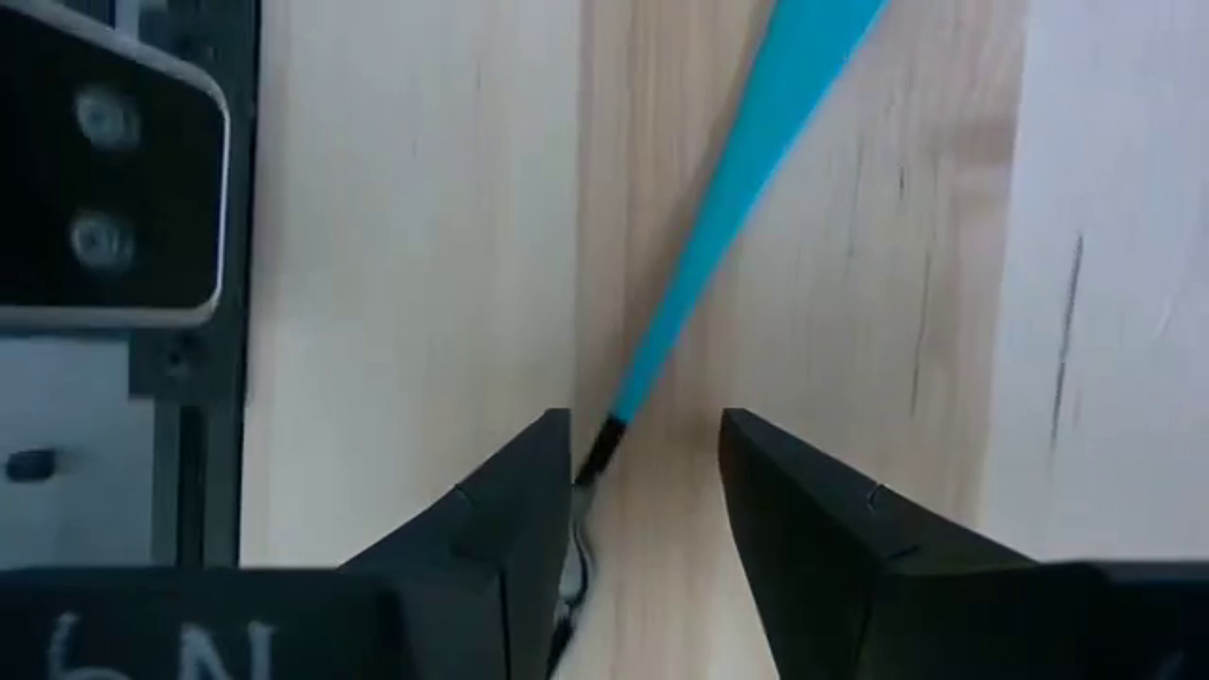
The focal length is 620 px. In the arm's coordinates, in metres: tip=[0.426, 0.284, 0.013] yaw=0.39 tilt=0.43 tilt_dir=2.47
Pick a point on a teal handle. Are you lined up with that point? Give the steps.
Teal handle: at (817, 27)
Going straight down, the gripper lands at: (664, 438)
Offset right in the image ≈ 0.027 m
Offset up in the image ≈ 0.072 m
Image right, in the arm's axes = (cos(yaw), sin(yaw)) = (cos(0.39), sin(0.39)) = (0.925, 0.380)
Image up, in the arm's axes = (-sin(yaw), cos(yaw)) = (-0.380, 0.925)
Move = offset right × image right + offset up × image up = 0.027 × (0.925, 0.380) + 0.072 × (-0.380, 0.925) = (-0.002, 0.077) m
Goal = tip + move = (0.426, 0.284) + (-0.002, 0.077) = (0.424, 0.361) m
Distance to move = √((-0.002)² + 0.077²) = 0.077 m
Lined up (within 0.02 m)? 0.077 ≥ 0.02, so no
